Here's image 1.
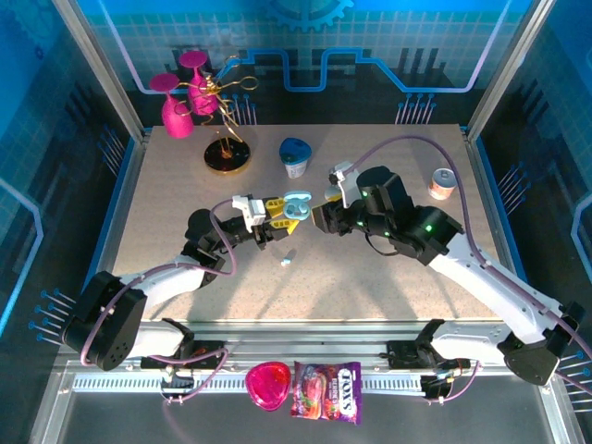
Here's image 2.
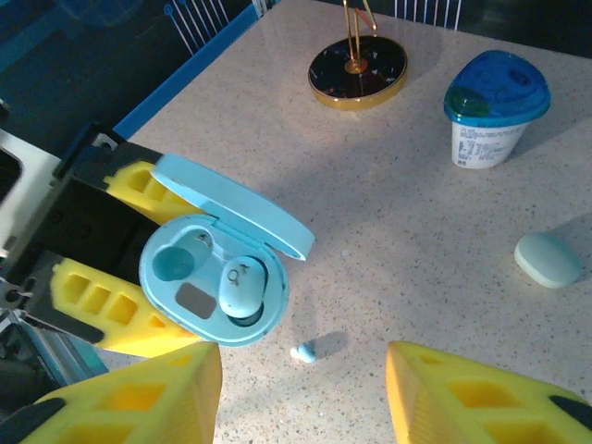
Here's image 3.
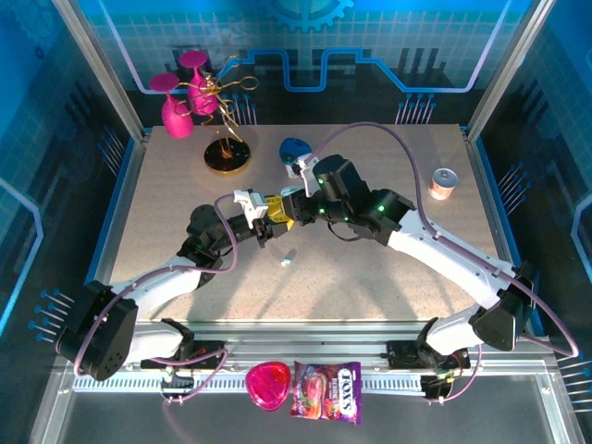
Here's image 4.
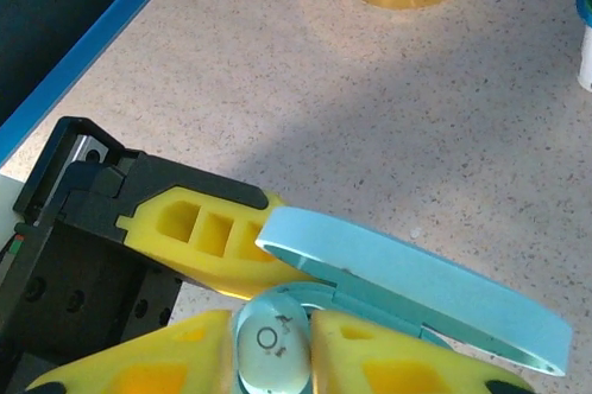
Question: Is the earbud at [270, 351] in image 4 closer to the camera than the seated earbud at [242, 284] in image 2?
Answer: Yes.

